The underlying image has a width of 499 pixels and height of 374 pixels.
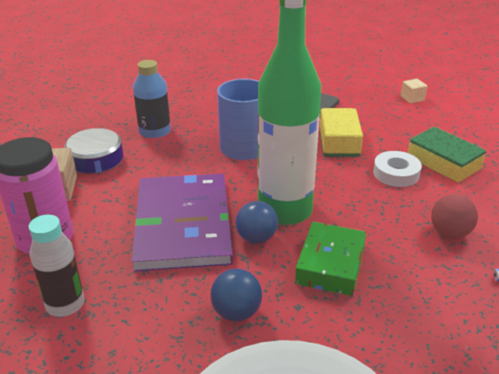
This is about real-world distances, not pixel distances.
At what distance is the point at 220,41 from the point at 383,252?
2.412 ft

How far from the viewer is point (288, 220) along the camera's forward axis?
2.580ft

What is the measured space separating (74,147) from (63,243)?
297 millimetres

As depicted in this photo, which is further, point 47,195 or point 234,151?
point 234,151

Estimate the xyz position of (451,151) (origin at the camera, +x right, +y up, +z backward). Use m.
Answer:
(0.298, 0.052, -0.874)

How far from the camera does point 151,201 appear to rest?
2.647 ft

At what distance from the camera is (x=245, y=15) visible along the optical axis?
1447 mm

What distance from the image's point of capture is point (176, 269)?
28.43 inches

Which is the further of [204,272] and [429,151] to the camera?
[429,151]

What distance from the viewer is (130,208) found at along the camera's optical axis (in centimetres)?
82.2

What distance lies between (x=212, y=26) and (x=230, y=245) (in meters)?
0.802

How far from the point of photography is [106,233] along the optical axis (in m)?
0.778

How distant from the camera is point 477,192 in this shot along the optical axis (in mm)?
847

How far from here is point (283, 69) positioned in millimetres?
677

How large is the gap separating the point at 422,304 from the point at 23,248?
0.484 metres

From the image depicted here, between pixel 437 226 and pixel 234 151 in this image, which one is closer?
pixel 437 226

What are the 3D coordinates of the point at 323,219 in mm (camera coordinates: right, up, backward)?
(100, -44, -799)
